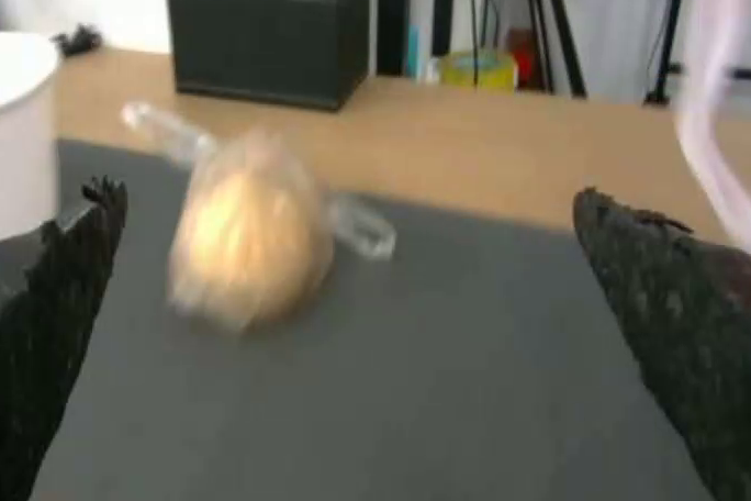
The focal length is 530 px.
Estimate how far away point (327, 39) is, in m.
0.529
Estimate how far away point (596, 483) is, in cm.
24.3
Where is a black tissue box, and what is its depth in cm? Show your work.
Position in the image: (265, 40)
Opposite edges: (171, 33), (368, 39)
Apparent size = sqrt((368 - 171)^2 + (39 - 33)^2) = 197 px
Actual size ≈ 22.3 cm
Depth = focal length * actual size / apparent size = 530 * 22.3 / 197 = 60.0 cm
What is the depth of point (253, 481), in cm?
24.8
